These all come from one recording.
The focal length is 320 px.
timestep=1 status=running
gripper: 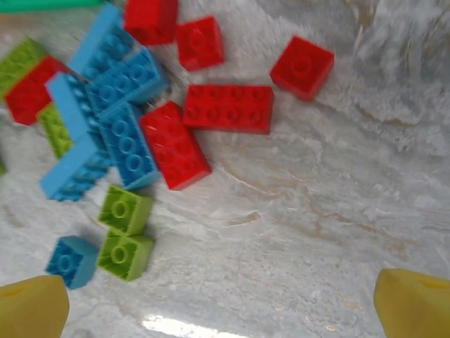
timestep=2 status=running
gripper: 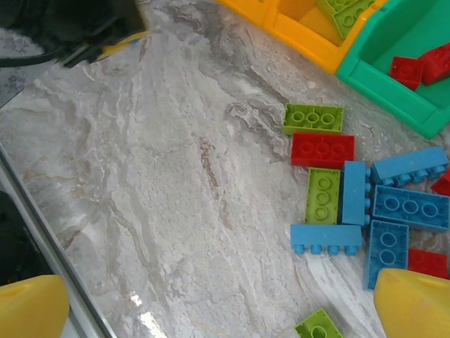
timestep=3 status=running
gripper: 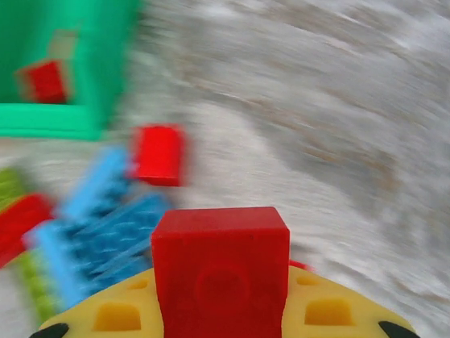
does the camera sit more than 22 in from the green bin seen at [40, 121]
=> No
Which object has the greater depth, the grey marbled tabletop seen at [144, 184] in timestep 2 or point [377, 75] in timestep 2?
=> The grey marbled tabletop seen at [144, 184] in timestep 2
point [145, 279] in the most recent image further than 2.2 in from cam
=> Yes
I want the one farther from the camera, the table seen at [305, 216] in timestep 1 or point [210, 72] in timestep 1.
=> Point [210, 72] in timestep 1
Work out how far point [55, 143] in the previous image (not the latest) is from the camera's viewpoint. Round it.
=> Roughly 18 in
